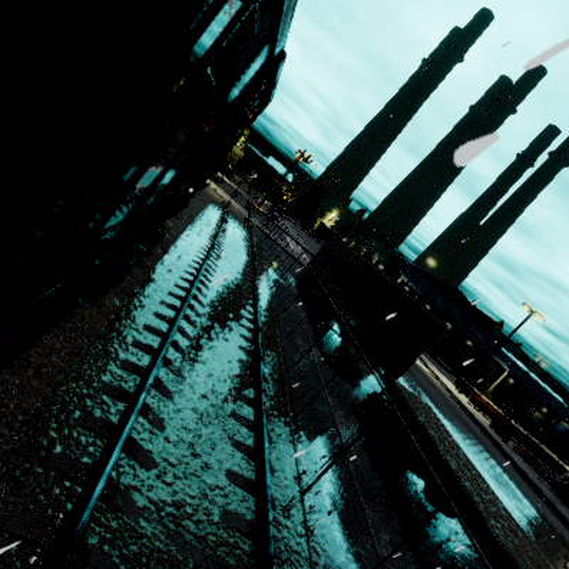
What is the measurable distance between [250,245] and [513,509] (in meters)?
16.8

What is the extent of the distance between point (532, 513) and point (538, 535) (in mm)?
3280

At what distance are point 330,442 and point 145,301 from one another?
5.31m

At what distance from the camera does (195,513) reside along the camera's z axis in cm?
513

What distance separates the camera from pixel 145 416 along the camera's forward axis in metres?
5.79

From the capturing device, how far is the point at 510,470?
28199 millimetres

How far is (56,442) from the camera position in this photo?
14.9 feet

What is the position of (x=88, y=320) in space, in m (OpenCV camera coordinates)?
(-3.02, 0.55, 6.87)

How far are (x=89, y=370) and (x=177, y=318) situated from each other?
2841 mm

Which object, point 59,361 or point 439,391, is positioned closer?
point 59,361

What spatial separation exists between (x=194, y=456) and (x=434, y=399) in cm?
2710

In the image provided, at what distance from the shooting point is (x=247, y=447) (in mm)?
7018

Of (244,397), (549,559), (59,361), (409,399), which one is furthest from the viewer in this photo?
(549,559)

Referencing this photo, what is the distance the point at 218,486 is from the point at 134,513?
152cm

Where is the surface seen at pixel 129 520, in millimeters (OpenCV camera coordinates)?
(-1495, 2266, 4362)

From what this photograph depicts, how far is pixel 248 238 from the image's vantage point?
88.1ft

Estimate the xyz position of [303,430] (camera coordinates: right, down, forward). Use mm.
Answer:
(356, 3048, 9651)

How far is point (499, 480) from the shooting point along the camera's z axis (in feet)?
73.9

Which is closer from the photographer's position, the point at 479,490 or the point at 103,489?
the point at 103,489

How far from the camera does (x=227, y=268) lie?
16.4m

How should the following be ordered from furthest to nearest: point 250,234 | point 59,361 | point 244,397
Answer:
point 250,234, point 244,397, point 59,361

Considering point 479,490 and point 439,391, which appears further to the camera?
point 439,391

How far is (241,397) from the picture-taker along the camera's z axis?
8394mm
